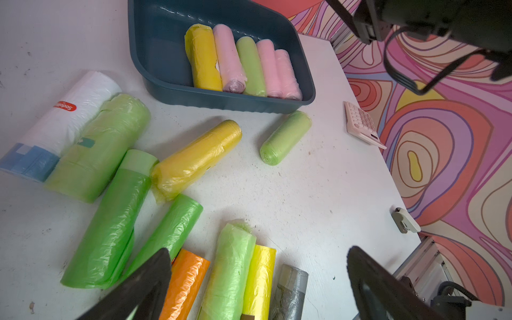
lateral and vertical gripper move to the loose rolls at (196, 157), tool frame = 8.8 centimeters to the left, 3.1 centimeters down
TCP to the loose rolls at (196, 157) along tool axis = 17.1 centimeters
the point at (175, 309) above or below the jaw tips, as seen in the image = below
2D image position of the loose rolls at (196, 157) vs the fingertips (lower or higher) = higher
